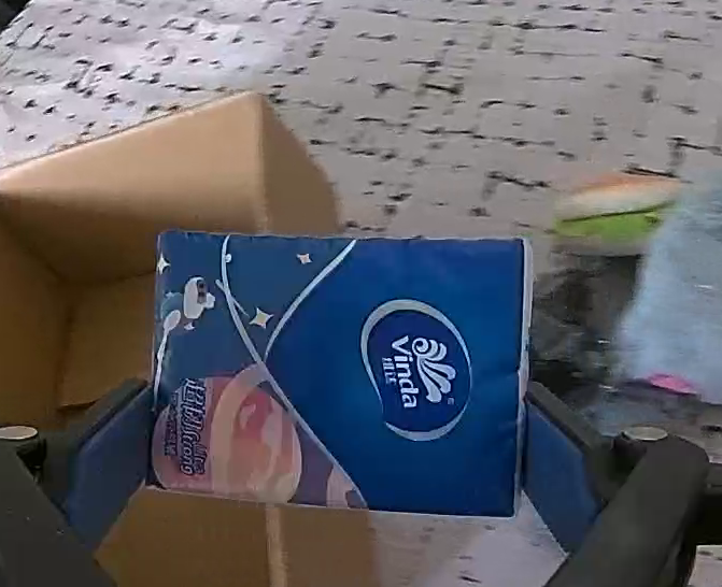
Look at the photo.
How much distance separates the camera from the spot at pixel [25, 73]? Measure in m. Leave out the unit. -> 0.503
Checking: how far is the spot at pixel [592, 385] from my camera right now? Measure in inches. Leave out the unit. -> 11.1
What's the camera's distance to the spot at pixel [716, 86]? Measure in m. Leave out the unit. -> 0.358
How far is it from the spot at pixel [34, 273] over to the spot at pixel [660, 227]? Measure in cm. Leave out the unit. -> 29.1
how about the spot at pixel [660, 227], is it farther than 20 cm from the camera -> Yes
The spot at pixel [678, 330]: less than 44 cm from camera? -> Yes
